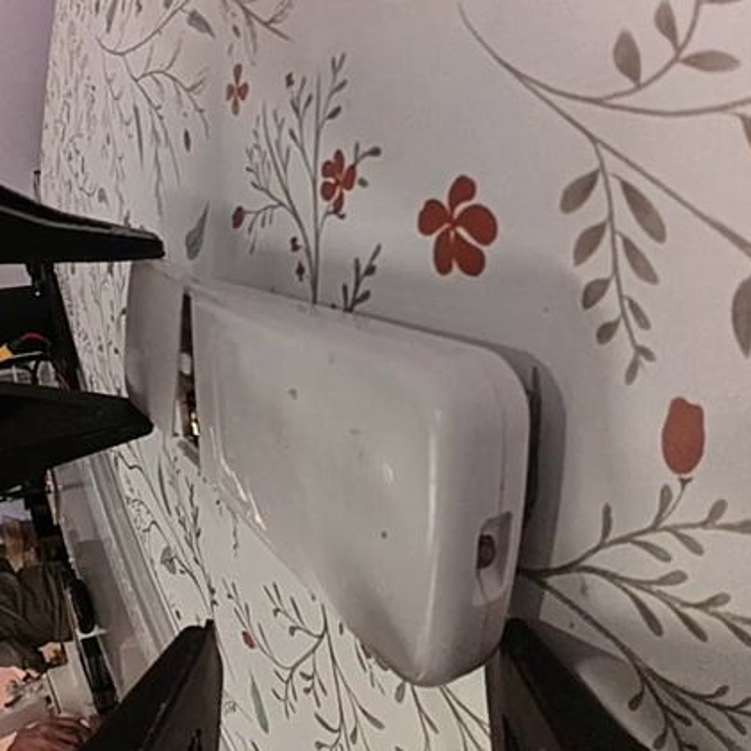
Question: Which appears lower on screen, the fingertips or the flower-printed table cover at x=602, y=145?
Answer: the fingertips

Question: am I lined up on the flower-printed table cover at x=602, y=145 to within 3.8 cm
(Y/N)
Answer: N

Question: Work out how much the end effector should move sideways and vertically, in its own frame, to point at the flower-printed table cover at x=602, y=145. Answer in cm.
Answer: right 3.2 cm, up 8.0 cm

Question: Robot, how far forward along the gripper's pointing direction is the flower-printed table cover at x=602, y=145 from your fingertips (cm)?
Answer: 1.2 cm

